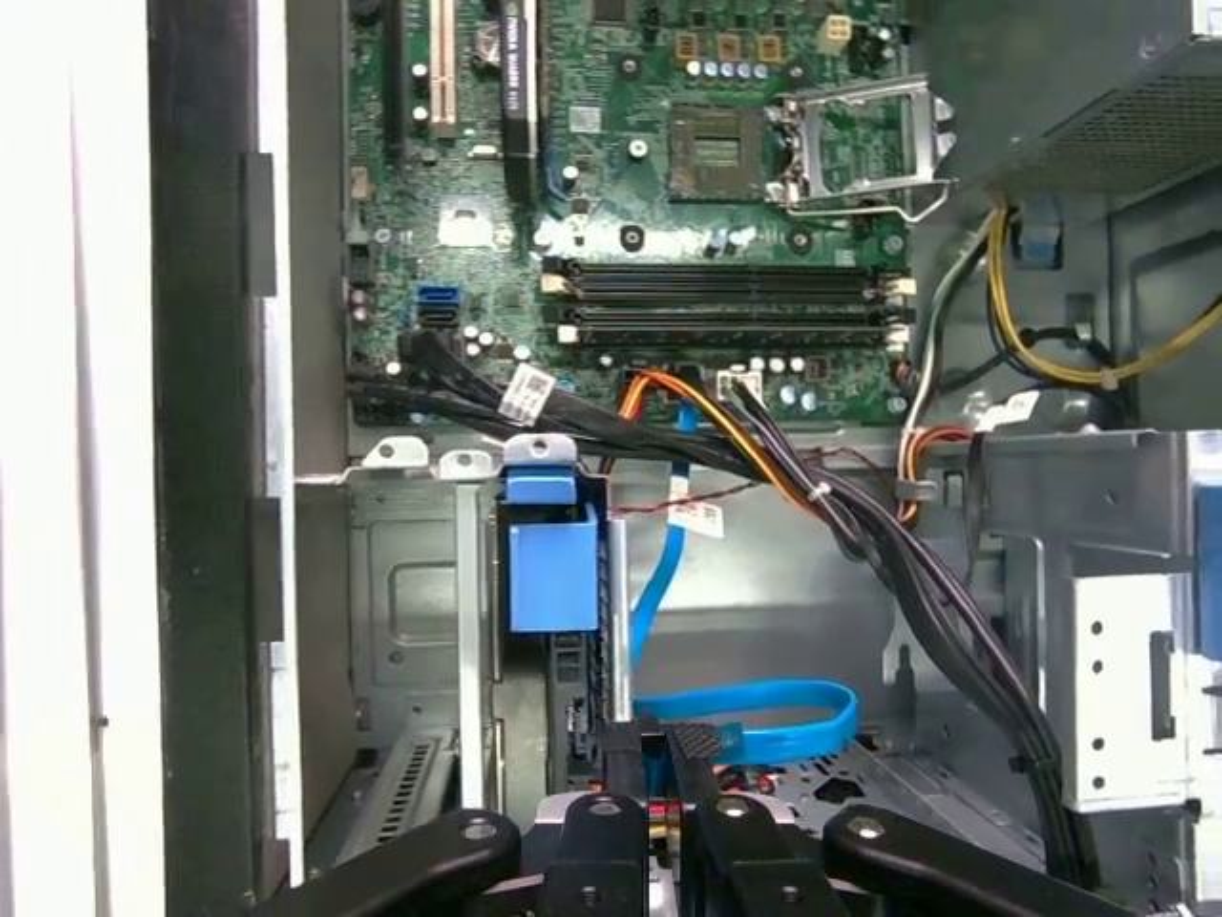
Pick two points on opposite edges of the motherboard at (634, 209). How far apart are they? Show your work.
Physical span ≈ 24.1 cm
Endpoints: (350, 205), (900, 213)
Apparent span = √((900 − 350)² + (213 − 205)²) = 550 px
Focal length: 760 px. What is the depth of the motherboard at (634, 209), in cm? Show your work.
Depth = focal length × physical span / apparent span = 760 × 24.1 / 550 = 33.3 cm
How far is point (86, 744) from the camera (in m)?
0.323
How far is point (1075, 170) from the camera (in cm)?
29.3
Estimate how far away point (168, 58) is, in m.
0.159
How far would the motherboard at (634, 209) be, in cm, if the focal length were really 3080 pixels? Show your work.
Depth = focal length × physical span / apparent span = 3080 × 24.1 / 550 = 135.0 cm
